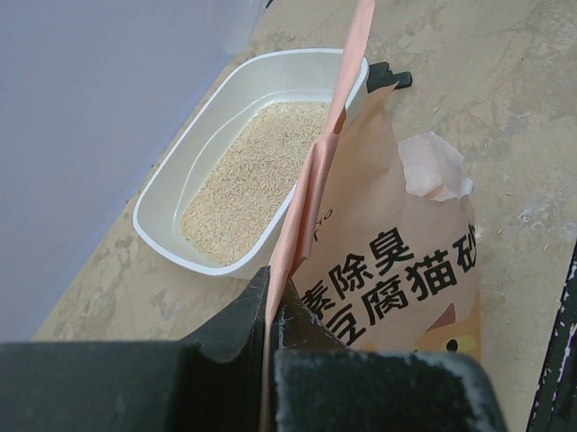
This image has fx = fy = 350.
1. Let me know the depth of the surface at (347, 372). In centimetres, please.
Estimated at 3.2 cm.
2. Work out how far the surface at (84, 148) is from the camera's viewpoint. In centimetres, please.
65.8 cm, roughly.
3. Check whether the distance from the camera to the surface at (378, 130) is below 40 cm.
Yes.
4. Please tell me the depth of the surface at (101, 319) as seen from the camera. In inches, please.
That's 22.0 in.
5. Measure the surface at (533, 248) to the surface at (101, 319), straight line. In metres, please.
0.596 m or so.
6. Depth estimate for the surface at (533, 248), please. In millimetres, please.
Depth: 323 mm.
